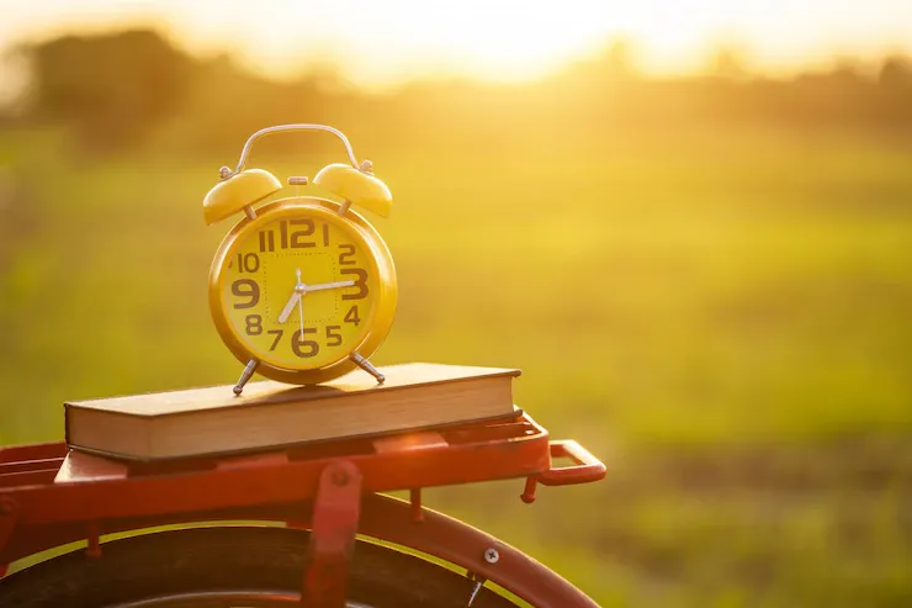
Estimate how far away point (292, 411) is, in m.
1.261
